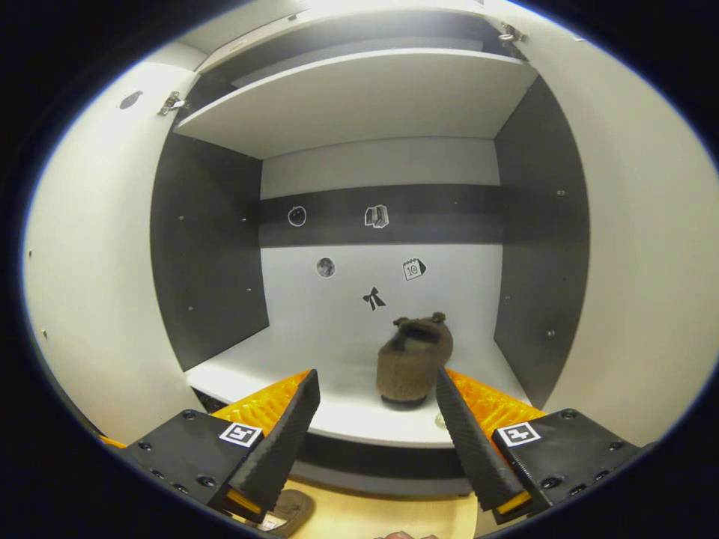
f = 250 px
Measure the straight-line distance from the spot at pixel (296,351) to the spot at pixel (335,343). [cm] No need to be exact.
7

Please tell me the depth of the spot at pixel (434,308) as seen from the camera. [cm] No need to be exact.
42

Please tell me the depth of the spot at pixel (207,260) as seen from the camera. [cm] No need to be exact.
36

